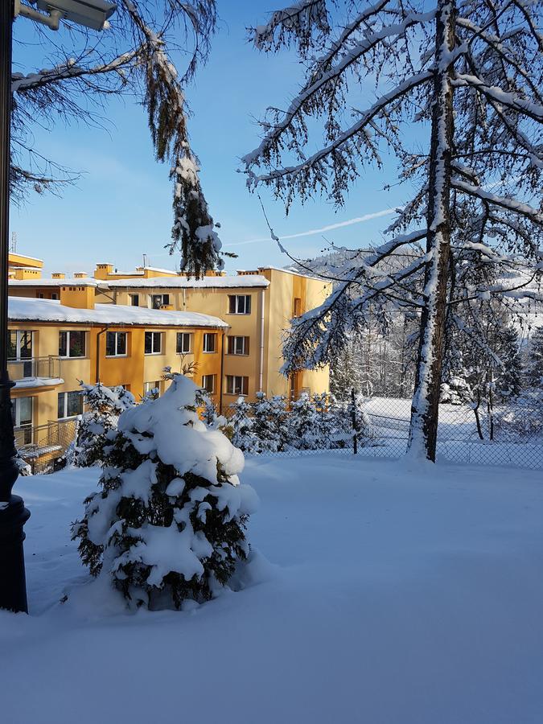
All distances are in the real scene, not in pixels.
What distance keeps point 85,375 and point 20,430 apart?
12.4 ft

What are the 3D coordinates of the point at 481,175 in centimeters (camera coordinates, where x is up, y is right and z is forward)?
(358, 403, 849)

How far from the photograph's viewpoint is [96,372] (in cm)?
1969

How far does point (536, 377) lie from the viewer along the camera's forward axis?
2423 cm

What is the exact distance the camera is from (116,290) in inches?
1150

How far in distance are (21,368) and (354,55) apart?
15.3 metres

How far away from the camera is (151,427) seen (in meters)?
2.68

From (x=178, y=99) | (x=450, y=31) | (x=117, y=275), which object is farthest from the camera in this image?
(x=117, y=275)

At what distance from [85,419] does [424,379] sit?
7.87 metres

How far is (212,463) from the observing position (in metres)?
2.62

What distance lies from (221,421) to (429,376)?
5033mm

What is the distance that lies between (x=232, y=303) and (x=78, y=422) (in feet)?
55.0

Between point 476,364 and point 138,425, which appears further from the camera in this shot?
point 476,364

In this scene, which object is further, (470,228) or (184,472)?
(470,228)

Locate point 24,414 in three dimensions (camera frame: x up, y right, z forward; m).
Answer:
(-2.06, -9.67, 17.30)

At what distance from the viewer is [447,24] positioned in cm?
693

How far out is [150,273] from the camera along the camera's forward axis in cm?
3250

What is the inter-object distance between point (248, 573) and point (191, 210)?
345cm

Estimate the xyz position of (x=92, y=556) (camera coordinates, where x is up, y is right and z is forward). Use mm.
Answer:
(-1208, -1111, 2748)

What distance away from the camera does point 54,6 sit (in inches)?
104

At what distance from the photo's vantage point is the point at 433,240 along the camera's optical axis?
7.29 m

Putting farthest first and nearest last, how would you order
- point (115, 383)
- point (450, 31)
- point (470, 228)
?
point (115, 383), point (470, 228), point (450, 31)
